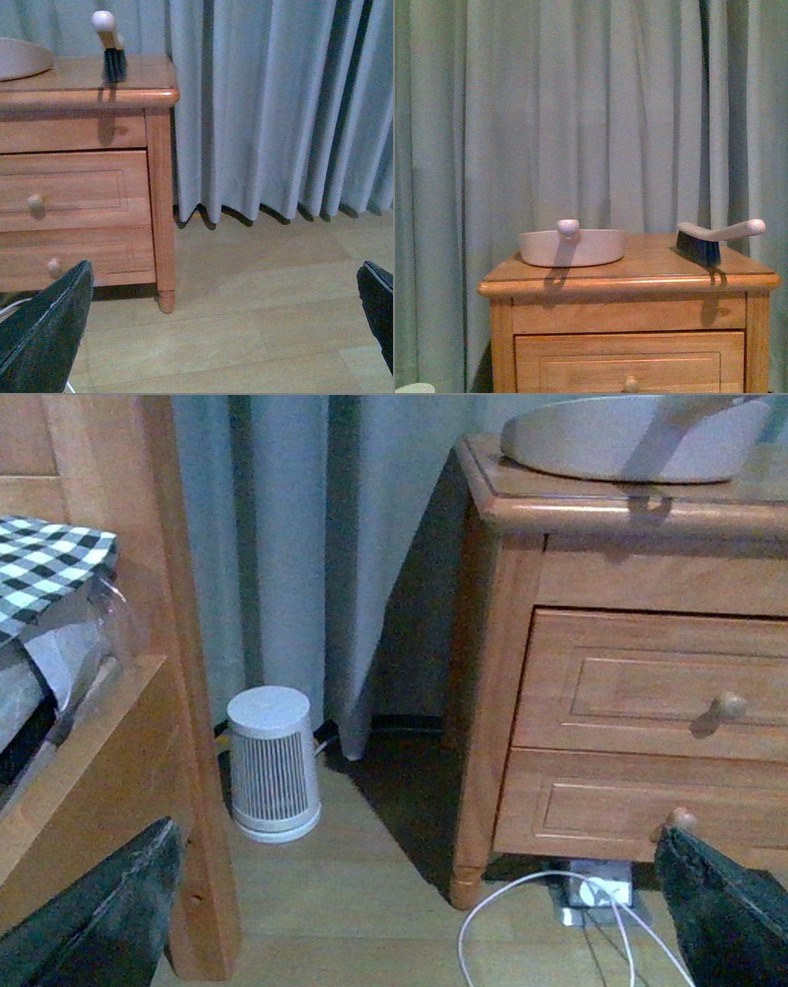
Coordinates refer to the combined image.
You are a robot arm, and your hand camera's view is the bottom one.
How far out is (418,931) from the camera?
0.743 m

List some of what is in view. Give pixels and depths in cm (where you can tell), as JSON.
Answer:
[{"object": "white cable", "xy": [546, 953]}, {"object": "white ribbed canister", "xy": [273, 761], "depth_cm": 81.2}, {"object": "floor", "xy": [366, 953], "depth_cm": 71.0}]

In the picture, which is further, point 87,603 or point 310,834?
point 310,834

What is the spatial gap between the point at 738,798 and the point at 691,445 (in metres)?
0.350

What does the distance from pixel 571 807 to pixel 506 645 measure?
20.6 centimetres

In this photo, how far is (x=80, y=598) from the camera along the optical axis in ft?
1.210

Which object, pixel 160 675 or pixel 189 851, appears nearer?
pixel 160 675

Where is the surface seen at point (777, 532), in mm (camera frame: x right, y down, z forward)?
(298, -123, 485)

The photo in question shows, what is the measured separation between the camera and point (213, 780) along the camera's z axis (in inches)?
21.18

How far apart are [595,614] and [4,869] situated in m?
0.472

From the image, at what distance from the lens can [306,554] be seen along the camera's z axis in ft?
2.732

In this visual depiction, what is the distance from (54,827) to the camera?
0.273 metres

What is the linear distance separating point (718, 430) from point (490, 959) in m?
0.589

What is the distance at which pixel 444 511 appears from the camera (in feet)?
2.843

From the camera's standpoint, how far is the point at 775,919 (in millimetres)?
77

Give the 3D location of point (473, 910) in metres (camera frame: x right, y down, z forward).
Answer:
(0.102, 0.285, 0.770)

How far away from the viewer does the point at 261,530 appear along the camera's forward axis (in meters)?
0.819
